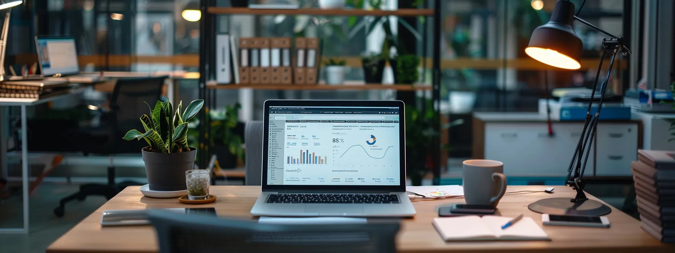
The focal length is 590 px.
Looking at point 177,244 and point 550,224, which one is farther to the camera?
point 550,224

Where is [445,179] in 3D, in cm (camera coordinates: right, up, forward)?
(77, -38, 418)

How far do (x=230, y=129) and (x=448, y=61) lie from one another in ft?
6.16

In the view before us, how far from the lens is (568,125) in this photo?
4074 millimetres

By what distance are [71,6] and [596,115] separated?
4.57m

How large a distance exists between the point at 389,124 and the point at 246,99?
139 inches

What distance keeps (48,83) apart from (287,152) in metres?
2.57

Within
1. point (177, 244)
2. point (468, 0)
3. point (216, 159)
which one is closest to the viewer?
point (177, 244)

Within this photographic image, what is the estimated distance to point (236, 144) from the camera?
398cm

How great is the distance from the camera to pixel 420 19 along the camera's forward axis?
13.7 feet

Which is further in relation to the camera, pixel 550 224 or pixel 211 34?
pixel 211 34

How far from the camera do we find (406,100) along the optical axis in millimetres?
4441

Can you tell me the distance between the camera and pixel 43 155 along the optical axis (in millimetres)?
4750

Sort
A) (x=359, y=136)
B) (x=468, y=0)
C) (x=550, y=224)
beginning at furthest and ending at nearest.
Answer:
(x=468, y=0)
(x=359, y=136)
(x=550, y=224)

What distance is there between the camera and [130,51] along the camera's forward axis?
16.6 ft

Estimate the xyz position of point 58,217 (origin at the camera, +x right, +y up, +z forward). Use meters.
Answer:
(-1.84, -0.60, 3.88)

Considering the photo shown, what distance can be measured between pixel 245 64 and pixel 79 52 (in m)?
2.07

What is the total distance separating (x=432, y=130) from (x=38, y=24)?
3.45 meters

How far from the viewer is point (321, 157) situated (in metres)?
1.62

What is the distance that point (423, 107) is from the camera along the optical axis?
4.15m

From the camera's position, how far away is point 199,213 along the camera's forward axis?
4.70ft

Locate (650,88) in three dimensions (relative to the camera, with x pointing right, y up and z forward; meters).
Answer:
(2.39, 0.29, 4.50)

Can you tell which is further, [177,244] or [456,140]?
[456,140]
